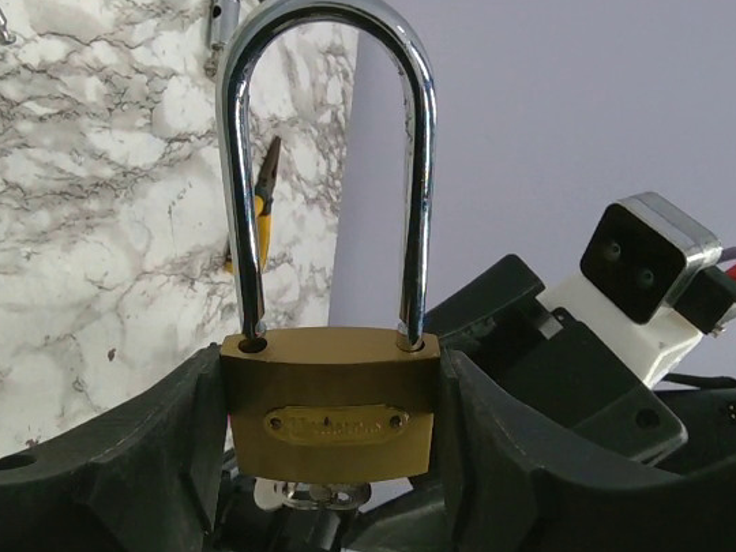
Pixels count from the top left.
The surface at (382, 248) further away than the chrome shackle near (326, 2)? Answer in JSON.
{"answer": true}
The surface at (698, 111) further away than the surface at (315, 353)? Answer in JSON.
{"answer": true}
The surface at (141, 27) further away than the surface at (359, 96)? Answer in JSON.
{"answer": false}
